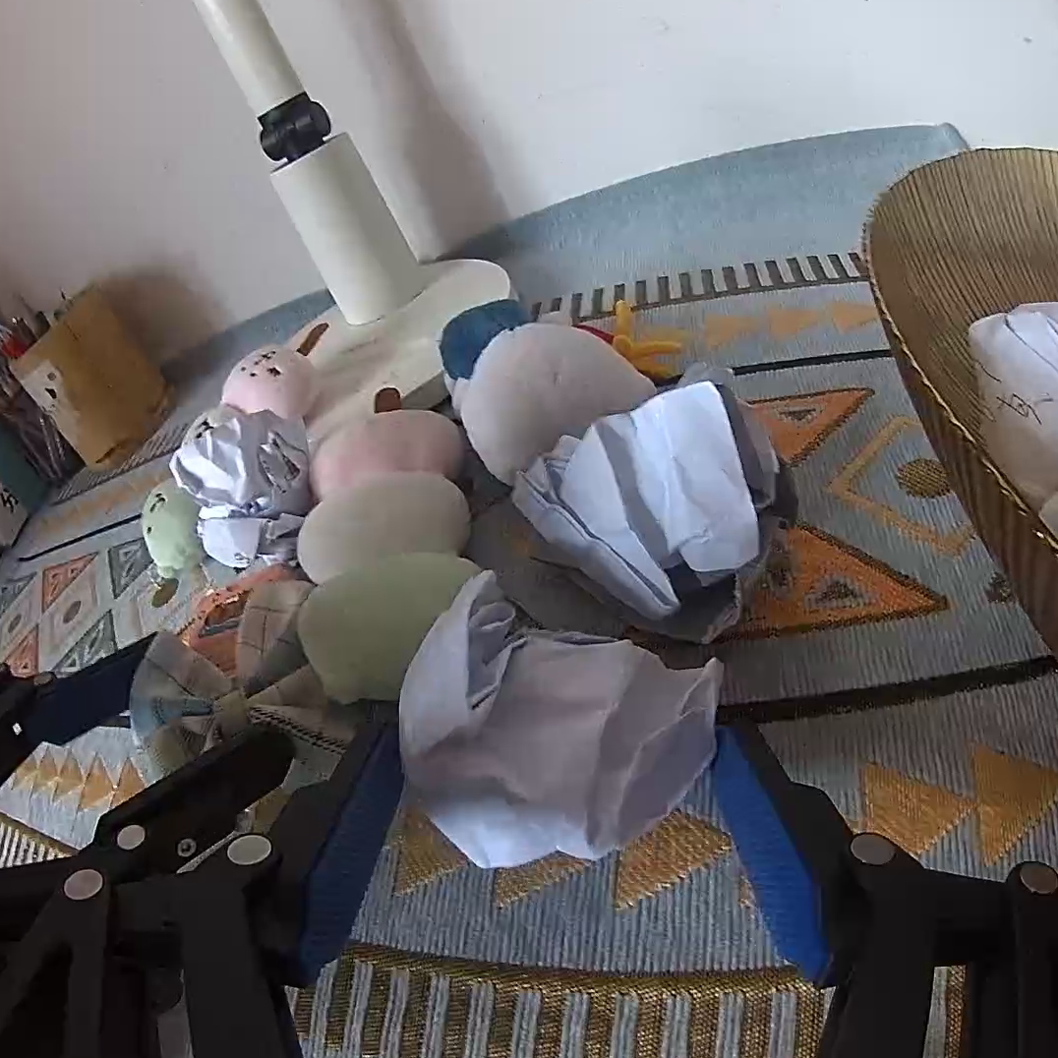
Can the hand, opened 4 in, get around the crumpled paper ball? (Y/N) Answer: Y
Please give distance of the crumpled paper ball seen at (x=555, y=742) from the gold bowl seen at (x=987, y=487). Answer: 3 in
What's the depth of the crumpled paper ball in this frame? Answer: 4 in
